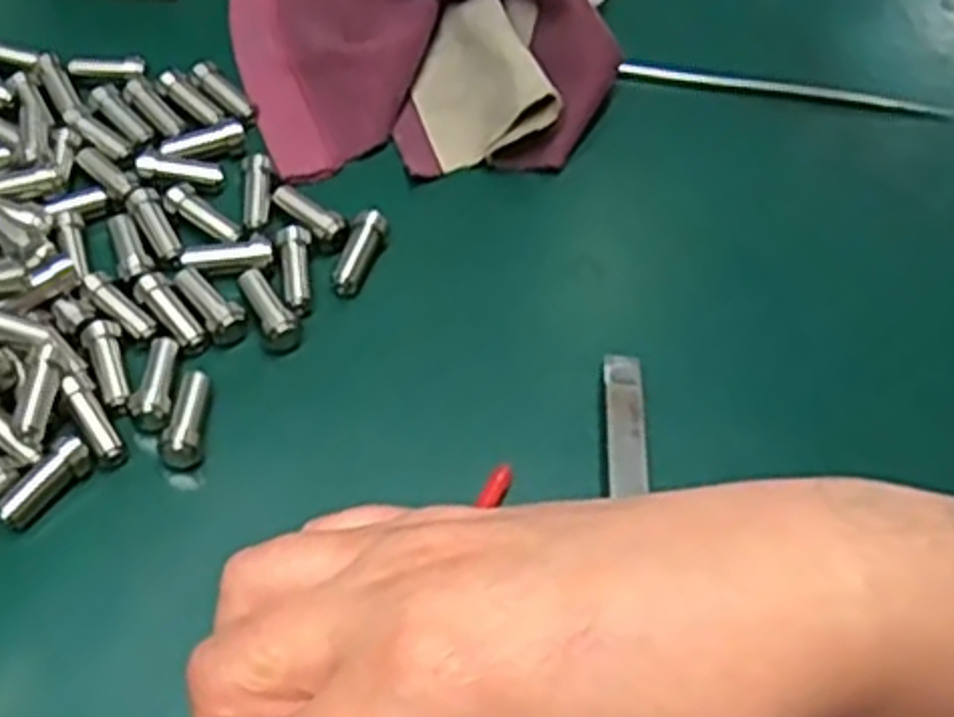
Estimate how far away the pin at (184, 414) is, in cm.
30.3
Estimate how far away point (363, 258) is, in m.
0.330
